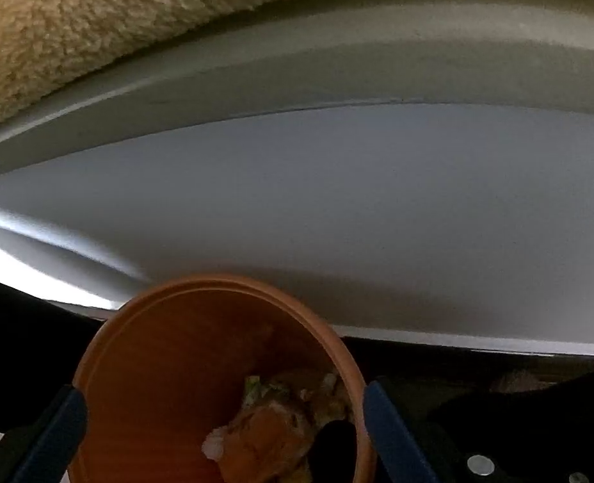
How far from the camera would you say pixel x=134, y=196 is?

Around 210 mm.

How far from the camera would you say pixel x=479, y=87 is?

Around 80 mm.

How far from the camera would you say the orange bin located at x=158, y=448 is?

Around 339 mm.

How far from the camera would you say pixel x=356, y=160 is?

Around 150 mm.

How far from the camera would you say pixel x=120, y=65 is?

Around 90 mm.

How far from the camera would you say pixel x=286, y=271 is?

Around 281 mm.

